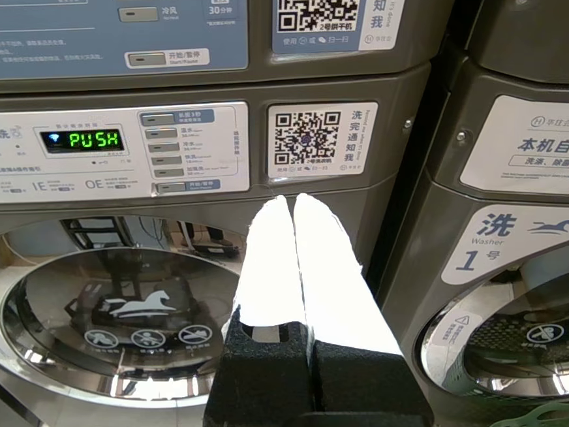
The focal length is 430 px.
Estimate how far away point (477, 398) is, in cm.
78.9
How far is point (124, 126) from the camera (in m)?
0.367
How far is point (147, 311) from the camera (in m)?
0.614
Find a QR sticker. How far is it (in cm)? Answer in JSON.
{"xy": [314, 10], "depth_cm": 31.5}
